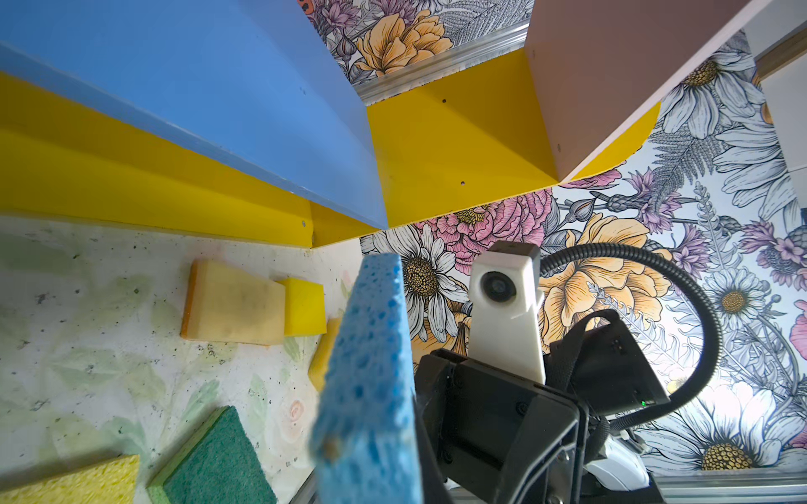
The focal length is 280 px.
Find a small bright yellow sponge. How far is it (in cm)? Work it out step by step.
Pixel: (307, 317)
Edge pixels: (300, 280), (306, 335)
Apparent size = sqrt((306 - 300)^2 + (335 - 280)^2) = 55 px
Physical size ≈ 7.2 cm
Distance from the camera = focal length * physical size / apparent size = 280 * 7.2 / 55 = 36.7 cm
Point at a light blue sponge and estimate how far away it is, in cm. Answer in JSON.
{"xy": [376, 436], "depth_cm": 4.7}
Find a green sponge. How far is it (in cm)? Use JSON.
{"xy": [214, 471], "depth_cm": 23.8}
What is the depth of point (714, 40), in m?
0.147
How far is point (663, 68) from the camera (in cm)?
17.8
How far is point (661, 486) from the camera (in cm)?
60.7
